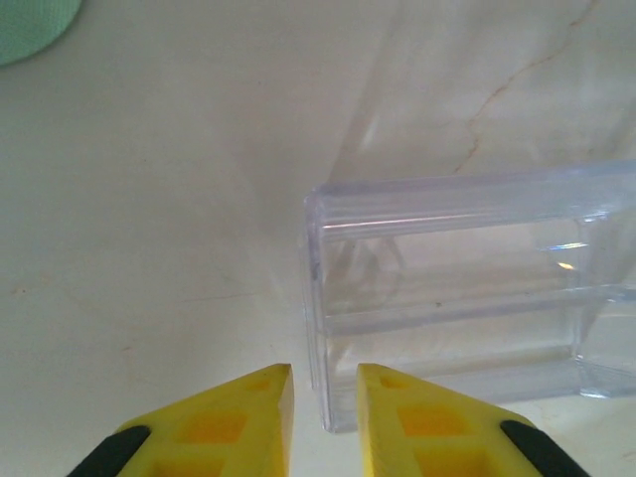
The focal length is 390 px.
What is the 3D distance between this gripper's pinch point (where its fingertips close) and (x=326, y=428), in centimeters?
7.2

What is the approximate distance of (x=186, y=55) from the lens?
0.124 meters

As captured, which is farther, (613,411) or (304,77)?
(613,411)

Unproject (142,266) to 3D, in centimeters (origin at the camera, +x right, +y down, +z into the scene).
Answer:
(-6.1, 1.0, 13.6)

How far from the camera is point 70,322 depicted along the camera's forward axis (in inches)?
5.43

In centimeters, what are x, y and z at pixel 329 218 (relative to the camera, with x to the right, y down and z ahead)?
(0.4, -0.7, 13.7)

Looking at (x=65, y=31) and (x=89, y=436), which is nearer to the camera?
(x=65, y=31)

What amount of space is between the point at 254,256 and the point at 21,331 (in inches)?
3.44

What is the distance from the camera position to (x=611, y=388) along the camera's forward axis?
0.520 feet

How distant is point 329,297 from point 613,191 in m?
0.112

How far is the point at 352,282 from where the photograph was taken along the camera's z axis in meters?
0.142

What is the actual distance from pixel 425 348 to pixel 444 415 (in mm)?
82

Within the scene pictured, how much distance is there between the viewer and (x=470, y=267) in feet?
0.473

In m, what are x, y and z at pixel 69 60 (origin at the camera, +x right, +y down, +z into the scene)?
(-0.078, -0.056, 0.121)

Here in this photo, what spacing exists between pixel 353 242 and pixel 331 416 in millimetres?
70

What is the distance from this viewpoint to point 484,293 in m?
0.147

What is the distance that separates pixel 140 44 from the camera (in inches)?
4.80

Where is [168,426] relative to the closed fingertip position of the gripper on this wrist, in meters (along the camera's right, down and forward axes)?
(-0.026, -0.004, -0.029)

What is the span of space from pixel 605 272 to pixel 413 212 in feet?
0.263

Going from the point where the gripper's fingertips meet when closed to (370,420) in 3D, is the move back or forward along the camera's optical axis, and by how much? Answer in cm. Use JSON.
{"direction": "back", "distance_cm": 2.3}

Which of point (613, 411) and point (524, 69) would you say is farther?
point (613, 411)

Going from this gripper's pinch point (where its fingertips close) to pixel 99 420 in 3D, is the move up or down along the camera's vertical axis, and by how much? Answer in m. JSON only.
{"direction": "down", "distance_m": 0.034}

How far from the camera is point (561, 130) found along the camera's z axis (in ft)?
0.448

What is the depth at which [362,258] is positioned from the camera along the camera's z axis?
0.141 m
